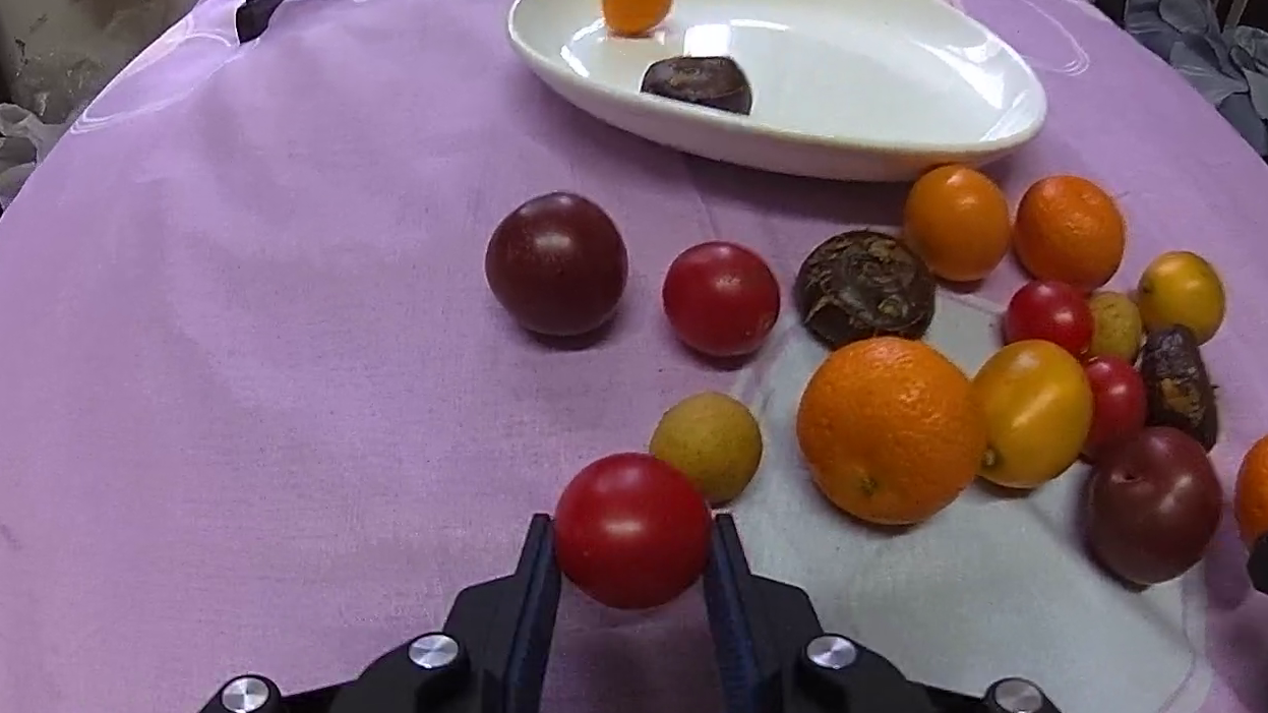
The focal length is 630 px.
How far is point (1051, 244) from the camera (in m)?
0.18
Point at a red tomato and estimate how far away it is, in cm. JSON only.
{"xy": [632, 530], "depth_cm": 10.7}
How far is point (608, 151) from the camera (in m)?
0.23
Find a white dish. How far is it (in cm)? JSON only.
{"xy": [891, 116], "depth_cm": 24.7}
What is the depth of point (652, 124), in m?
0.20
